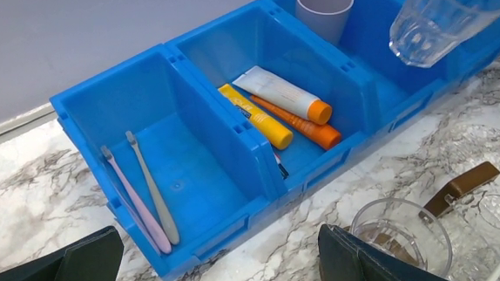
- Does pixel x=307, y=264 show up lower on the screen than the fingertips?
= yes
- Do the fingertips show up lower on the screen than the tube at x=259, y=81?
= yes
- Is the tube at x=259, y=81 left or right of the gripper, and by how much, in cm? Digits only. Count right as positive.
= 4.5
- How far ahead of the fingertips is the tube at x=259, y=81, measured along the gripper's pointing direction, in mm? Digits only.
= 366
